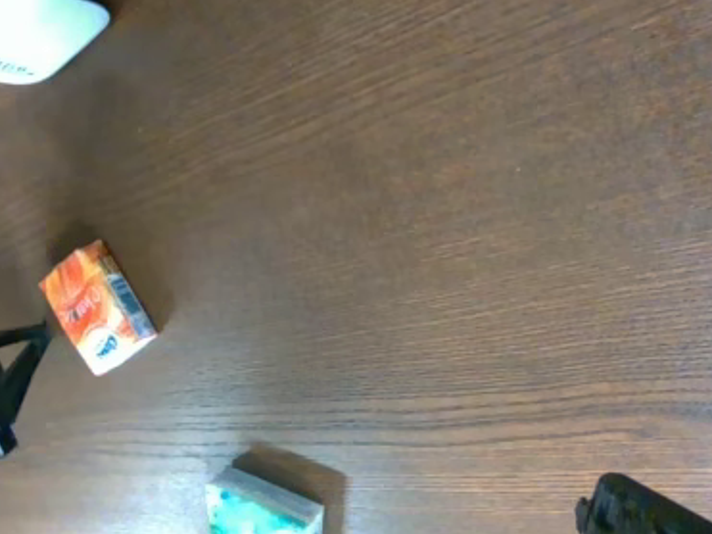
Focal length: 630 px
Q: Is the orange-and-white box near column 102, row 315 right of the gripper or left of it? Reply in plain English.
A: The orange-and-white box near column 102, row 315 is positioned to the gripper's left.
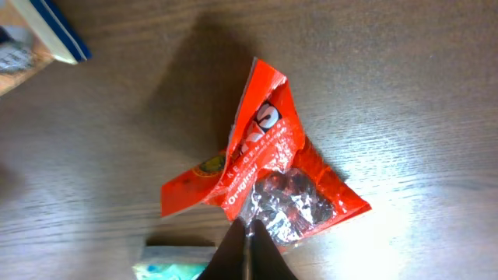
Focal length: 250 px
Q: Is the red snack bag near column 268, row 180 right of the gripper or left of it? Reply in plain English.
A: The red snack bag near column 268, row 180 is positioned to the gripper's right.
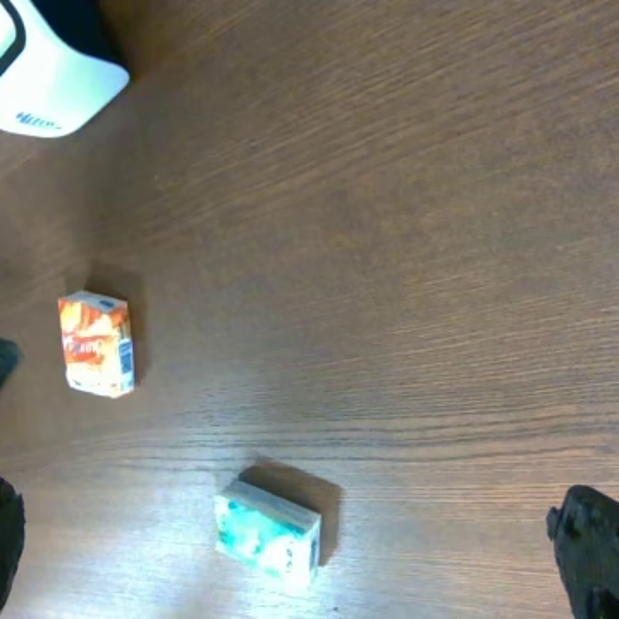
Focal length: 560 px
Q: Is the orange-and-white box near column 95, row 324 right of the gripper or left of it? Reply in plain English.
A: The orange-and-white box near column 95, row 324 is positioned to the gripper's left.
